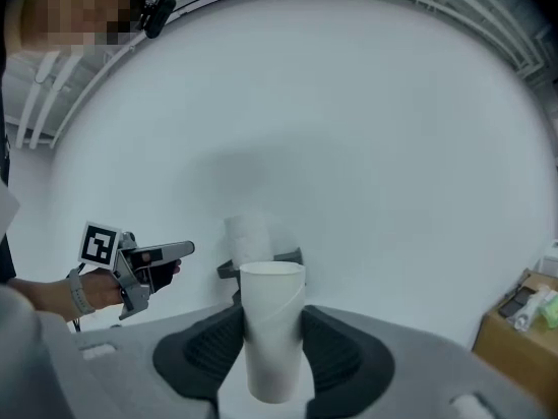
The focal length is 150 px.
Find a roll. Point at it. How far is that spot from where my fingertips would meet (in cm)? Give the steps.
Where the fingertips would meet: pixel (258, 302), depth ~ 10.7 cm
Roll: pixel (246, 236), depth ~ 28.9 cm
Ahead = object depth - fingertip depth = 28.9 - 10.7 = 18.2 cm
Right of the fingertips ~ -3.4 cm
Down from the fingertips ~ -4.1 cm
Distance = sqrt(ahead**2 + right**2 + down**2) = sqrt(18.2**2 + (-3.4)**2 + (-4.1)**2) = 19.0 cm
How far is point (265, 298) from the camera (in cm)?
9.1
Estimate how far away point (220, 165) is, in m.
0.365
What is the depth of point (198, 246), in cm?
39.0
